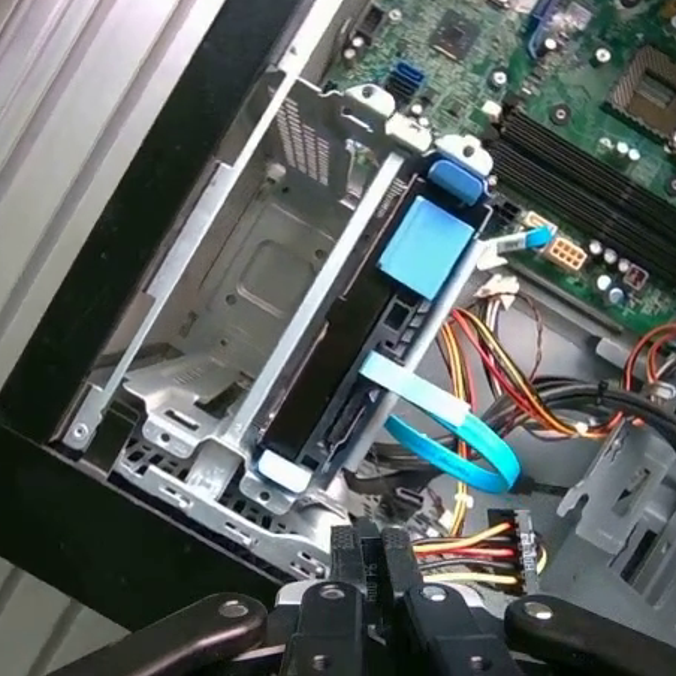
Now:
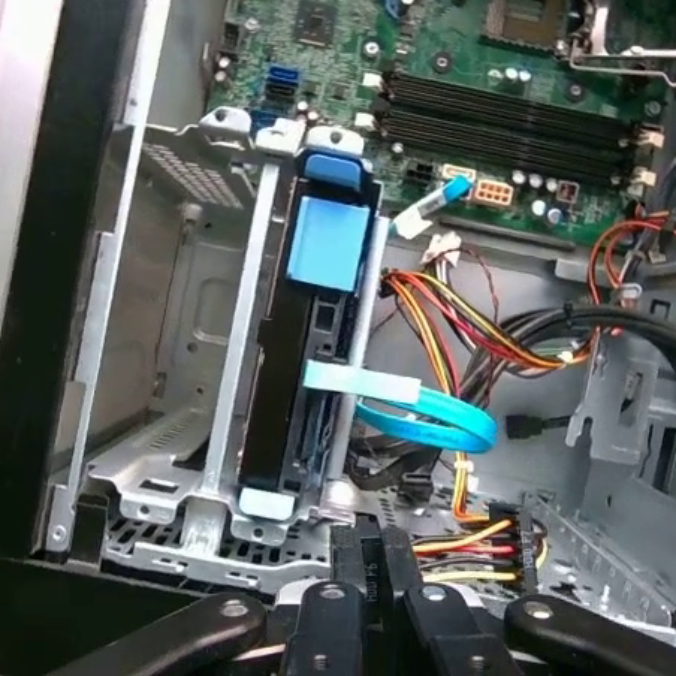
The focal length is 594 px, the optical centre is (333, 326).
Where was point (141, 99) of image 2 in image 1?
[301, 51]
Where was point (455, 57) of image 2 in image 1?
[574, 114]
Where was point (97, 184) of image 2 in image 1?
[235, 116]
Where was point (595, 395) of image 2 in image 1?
[600, 476]
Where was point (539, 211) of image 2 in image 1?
[602, 286]
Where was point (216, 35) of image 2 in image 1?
[358, 13]
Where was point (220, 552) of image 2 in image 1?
[219, 501]
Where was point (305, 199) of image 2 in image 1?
[420, 199]
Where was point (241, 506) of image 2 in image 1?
[259, 465]
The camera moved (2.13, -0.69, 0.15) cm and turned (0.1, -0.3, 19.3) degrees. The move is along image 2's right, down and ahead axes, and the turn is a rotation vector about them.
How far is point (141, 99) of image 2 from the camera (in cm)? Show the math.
Same point in image 1: (301, 51)
Lens distortion: small
Corrected for the turn = (301, 51) rotated by (-0.1, 0.3, -19.3) degrees = (215, 78)
Shift in x = 215 - 141 = 74 px
Pixels from centre = 215 - 333 = -118 px
Depth = (focal length * move right - pixels from centre * move ahead) / shift = (594 * 2.13 - (-118) * 0.15) / 74 = (1265.22 - (-17.7)) / 74 = 1282.92 / 74 = 17.3 cm
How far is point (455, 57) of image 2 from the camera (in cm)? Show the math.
Same point in image 1: (574, 114)
Lens distortion: small
Corrected for the turn = (574, 114) rotated by (-0.1, 0.3, -19.3) degrees = (494, 46)
Shift in x = 494 - 455 = 39 px
Pixels from centre = 494 - 333 = 161 px
Depth = (focal length * move right - pixels from centre * move ahead) / shift = (594 * 2.13 - 161 * 0.15) / 39 = (1265.22 - 24.15) / 39 = 1241.07 / 39 = 31.8 cm
